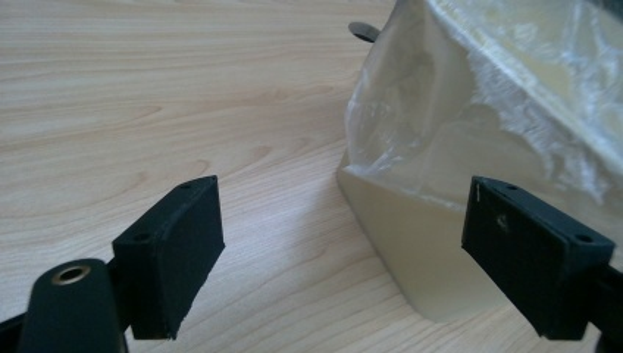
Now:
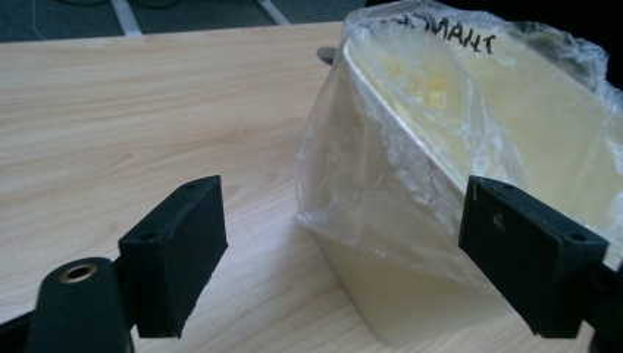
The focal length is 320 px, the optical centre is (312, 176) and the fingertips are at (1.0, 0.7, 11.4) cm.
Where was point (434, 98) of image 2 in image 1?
[519, 32]
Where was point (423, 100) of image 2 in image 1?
[506, 34]
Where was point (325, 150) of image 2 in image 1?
[380, 99]
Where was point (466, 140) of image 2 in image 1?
[568, 67]
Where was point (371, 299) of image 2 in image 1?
[409, 270]
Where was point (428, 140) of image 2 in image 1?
[519, 68]
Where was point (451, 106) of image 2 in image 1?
[543, 38]
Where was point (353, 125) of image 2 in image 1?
[419, 65]
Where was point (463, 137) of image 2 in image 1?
[564, 65]
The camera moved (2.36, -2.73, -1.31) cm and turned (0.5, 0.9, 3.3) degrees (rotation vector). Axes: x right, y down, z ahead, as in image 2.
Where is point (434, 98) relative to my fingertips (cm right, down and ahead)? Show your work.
Match in image 1: (519, 32)
Lens distortion: small
With the camera's turn undone = (519, 32) rotated by (-0.5, -0.9, -3.3) degrees = (503, 25)
Shift in y = 25 - 98 = -73 px
Pixels from centre = 25 - 176 = -151 px
Depth = (focal length * move down - pixels from centre * move ahead) / shift = (320 * (-2.73) - (-151) * (-1.31)) / (-73) = (-873.6 - 197.81) / (-73) = -1071.41 / (-73) = 14.7 cm
Right of the camera = (x - centre x) * depth / focal length = (434 - 312) * 14.7 / 320 = 5.6 cm
Down from the camera = (y - centre y) * depth / focal length = (98 - 176) * 14.7 / 320 = -3.6 cm
Offset = (right, down, depth) - fingertips = (5.6, -3.6, 14.7) - (1.0, 0.7, 11.4) = (4.6, -4.3, 3.3) cm
Between the fingers? no
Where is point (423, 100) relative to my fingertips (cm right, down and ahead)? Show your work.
Match in image 1: (506, 34)
Lens distortion: small
With the camera's turn undone = (506, 34) rotated by (-0.5, -0.9, -3.3) degrees = (490, 28)
Shift in y = 28 - 100 = -72 px
Pixels from centre = 28 - 176 = -148 px
Depth = (focal length * move down - pixels from centre * move ahead) / shift = (320 * (-2.73) - (-148) * (-1.31)) / (-72) = (-873.6 - 193.88) / (-72) = -1067.48 / (-72) = 14.8 cm
Right of the camera = (x - centre x) * depth / focal length = (423 - 312) * 14.8 / 320 = 5.1 cm
Down from the camera = (y - centre y) * depth / focal length = (100 - 176) * 14.8 / 320 = -3.5 cm
Offset = (right, down, depth) - fingertips = (5.1, -3.5, 14.8) - (1.0, 0.7, 11.4) = (4.1, -4.2, 3.4) cm
Between the fingers? no
